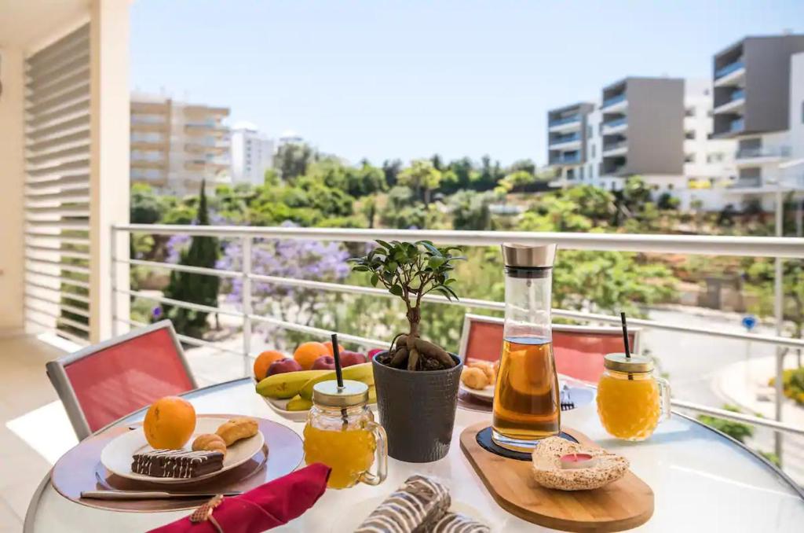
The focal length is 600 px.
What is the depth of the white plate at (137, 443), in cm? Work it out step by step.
Opposite edges: (102, 464), (264, 436)
Actual size ≈ 19.0 cm
Size in pixels = √((264 − 102)² + (464 − 436)²) = 164 px
Distance = focal length × actual size ÷ size in pixels = 600 × 19.0 ÷ 164 = 69.5 cm
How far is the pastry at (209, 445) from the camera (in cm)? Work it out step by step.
Opposite edges: (192, 442), (226, 448)
Actual size ≈ 4.0 cm
Size in pixels = √((226 − 192)² + (448 − 442)²) = 35 px
Distance = focal length × actual size ÷ size in pixels = 600 × 4.0 ÷ 35 = 68.6 cm
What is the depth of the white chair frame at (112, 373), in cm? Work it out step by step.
Opposite edges: (61, 402), (182, 348)
Actual size ≈ 22.6 cm
Size in pixels = √((182 − 61)² + (402 − 348)²) = 133 px
Distance = focal length × actual size ÷ size in pixels = 600 × 22.6 ÷ 133 = 102.0 cm
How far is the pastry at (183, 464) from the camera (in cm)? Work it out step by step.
Opposite edges: (131, 464), (223, 464)
Actual size ≈ 9.6 cm
Size in pixels = 223 − 131 = 92 px
Distance = focal length × actual size ÷ size in pixels = 600 × 9.6 ÷ 92 = 62.6 cm
